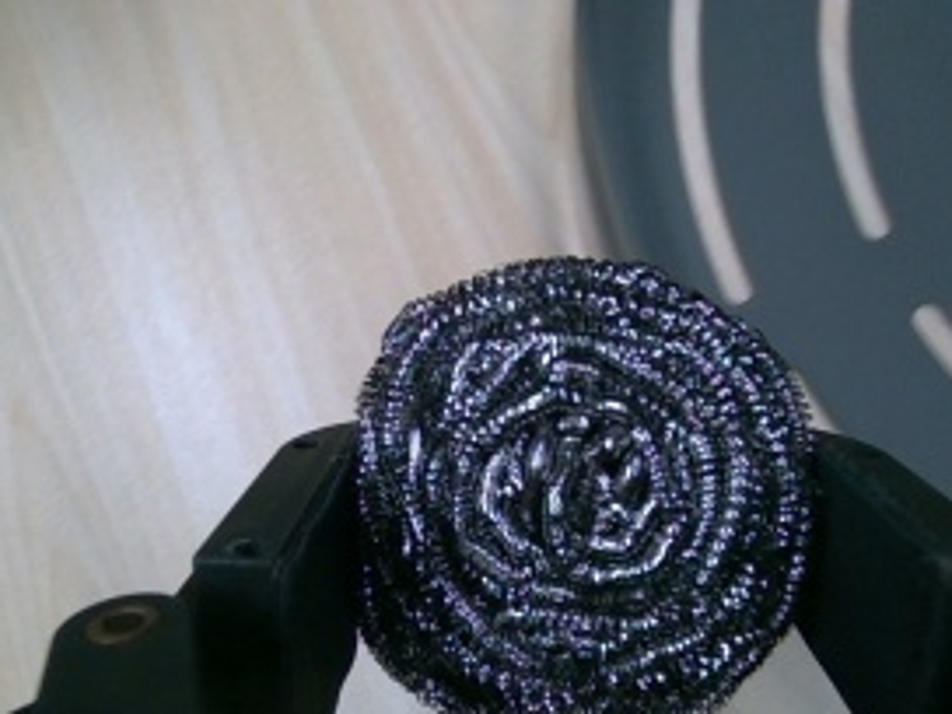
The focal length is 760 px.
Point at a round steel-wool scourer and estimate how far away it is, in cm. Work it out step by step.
Pixel: (586, 481)
Edge pixels: (362, 504), (810, 504)
Span in the image = 810 − 362 = 448 px
Real span ≈ 4.4 cm
Distance from the camera = focal length × real span / span in the image = 760 × 4.4 / 448 = 7.5 cm
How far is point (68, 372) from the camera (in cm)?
21.2
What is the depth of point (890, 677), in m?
0.069
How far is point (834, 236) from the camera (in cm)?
20.1
